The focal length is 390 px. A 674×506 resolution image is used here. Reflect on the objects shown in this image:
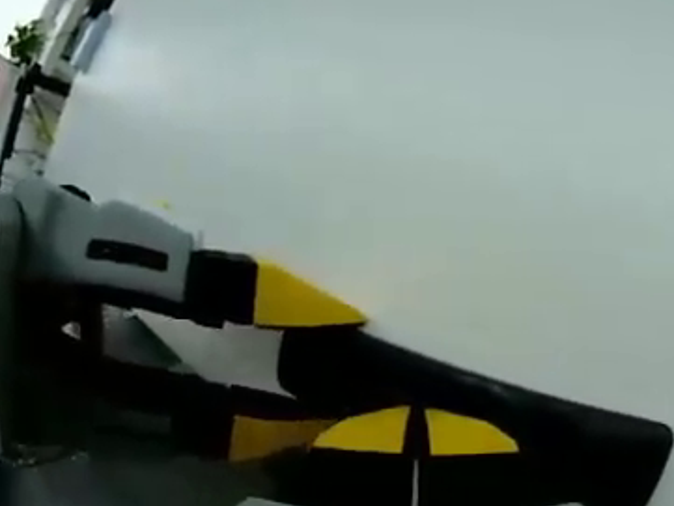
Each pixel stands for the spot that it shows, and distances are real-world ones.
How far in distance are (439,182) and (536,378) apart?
8.1 cm

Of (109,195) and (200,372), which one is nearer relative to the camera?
(200,372)

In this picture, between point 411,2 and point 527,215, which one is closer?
point 527,215

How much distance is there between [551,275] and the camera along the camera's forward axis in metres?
0.118

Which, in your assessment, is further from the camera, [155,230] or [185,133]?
[185,133]

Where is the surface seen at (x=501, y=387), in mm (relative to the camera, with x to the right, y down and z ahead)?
(51, 45, 115)

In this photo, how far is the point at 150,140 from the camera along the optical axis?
29.5 centimetres

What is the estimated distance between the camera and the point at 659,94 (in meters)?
0.097

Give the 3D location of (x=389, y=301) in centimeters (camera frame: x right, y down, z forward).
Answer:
(2.0, 1.9, 15.2)

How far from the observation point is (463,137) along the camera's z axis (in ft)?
0.465

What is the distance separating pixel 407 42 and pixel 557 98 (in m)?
0.076

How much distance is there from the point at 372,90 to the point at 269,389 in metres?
0.148

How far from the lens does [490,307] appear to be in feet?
0.424

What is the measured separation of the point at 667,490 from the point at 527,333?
0.082 metres

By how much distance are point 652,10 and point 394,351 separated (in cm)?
17.3

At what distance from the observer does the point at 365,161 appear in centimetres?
16.7

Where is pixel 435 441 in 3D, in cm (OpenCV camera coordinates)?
(2.3, 4.8, 8.9)

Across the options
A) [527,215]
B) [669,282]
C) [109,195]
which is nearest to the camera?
[669,282]

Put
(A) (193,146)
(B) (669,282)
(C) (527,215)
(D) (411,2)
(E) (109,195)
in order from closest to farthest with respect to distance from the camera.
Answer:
1. (B) (669,282)
2. (C) (527,215)
3. (D) (411,2)
4. (A) (193,146)
5. (E) (109,195)

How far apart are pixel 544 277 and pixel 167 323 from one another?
0.711ft

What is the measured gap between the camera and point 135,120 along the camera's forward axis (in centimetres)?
32.6

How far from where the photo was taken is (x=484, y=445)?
8.4cm

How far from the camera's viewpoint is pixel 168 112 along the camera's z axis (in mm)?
284
